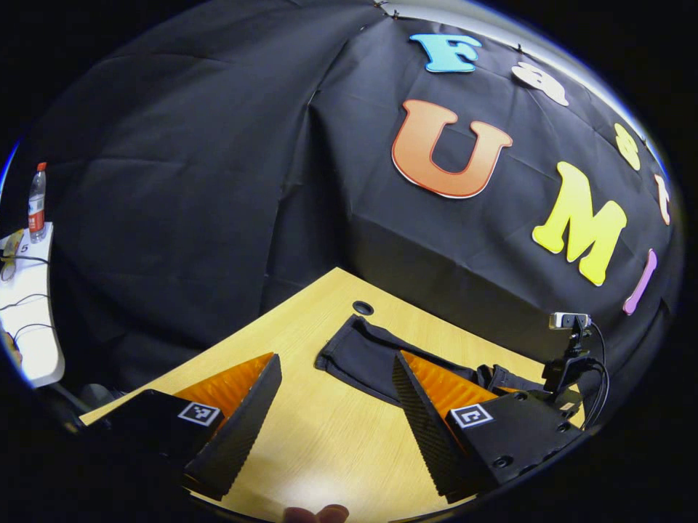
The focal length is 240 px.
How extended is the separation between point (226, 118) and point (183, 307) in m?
0.673

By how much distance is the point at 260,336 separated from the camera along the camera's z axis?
0.343 m

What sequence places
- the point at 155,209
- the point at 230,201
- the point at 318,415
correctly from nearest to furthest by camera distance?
the point at 318,415 < the point at 155,209 < the point at 230,201

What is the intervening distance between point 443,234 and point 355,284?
0.288m

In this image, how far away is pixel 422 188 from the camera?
0.571 m

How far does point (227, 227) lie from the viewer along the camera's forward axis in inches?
23.91

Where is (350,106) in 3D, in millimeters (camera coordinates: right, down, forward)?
(7, -521, 545)

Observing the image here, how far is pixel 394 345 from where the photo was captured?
421 millimetres

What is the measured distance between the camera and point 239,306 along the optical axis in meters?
0.760

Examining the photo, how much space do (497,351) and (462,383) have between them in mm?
647

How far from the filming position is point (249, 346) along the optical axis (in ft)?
1.035

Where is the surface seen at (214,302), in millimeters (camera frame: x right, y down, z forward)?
(-458, 157, 690)

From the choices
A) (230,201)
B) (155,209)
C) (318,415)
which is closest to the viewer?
(318,415)

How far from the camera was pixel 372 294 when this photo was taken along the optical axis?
2.071 ft

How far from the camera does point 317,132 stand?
0.594m

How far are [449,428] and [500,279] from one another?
0.609 meters

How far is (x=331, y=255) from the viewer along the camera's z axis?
730 millimetres

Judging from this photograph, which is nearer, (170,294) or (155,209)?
(155,209)

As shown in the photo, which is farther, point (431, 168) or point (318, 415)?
point (431, 168)

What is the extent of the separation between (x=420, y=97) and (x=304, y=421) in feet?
2.907

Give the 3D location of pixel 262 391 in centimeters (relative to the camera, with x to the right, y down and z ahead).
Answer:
(-4.4, 7.5, 9.5)

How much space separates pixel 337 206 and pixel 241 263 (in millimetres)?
364
